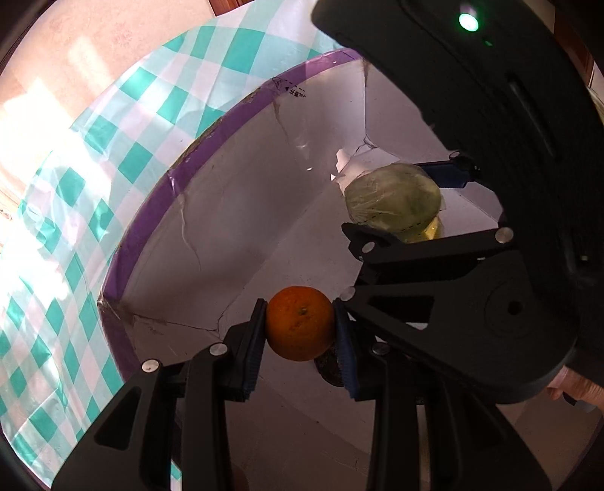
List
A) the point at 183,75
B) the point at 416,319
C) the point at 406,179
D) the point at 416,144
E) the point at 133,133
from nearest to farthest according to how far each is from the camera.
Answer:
the point at 416,319 < the point at 406,179 < the point at 416,144 < the point at 183,75 < the point at 133,133

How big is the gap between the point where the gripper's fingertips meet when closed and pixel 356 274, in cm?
6.5

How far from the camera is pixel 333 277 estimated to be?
18.0 centimetres

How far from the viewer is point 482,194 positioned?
0.537 feet

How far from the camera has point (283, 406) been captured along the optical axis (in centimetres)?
14.1

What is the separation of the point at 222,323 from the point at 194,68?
0.347 m

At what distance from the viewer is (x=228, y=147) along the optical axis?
0.396ft

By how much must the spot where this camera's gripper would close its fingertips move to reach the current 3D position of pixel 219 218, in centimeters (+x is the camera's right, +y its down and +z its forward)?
(-5.1, -5.4, 0.9)

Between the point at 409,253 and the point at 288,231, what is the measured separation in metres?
0.130

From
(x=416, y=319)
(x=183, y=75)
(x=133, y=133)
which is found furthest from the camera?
(x=133, y=133)

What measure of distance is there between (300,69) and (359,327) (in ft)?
0.515

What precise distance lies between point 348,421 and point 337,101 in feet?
0.807

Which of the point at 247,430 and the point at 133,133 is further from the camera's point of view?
the point at 133,133

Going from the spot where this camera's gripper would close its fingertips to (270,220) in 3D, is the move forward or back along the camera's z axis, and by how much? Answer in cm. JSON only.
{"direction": "forward", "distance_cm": 4.8}

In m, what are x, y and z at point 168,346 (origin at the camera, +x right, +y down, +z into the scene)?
(-0.074, 0.055, 0.106)

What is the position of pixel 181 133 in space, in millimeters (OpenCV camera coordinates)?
(-180, -172, 285)

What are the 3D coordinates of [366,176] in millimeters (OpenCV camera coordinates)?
(43, -48, 145)

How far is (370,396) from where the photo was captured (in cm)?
6.1

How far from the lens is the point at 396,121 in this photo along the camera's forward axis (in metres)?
0.173

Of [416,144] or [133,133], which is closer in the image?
[416,144]

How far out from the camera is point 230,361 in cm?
7.1

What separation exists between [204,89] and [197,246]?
0.247 m

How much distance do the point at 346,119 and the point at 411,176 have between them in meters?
0.089

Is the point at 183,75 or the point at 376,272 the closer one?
the point at 376,272

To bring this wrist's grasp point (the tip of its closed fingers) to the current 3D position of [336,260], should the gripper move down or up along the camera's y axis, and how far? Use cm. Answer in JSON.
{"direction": "up", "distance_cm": 2.5}

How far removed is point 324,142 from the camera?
18.0 cm

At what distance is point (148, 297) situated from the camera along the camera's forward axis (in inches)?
4.27
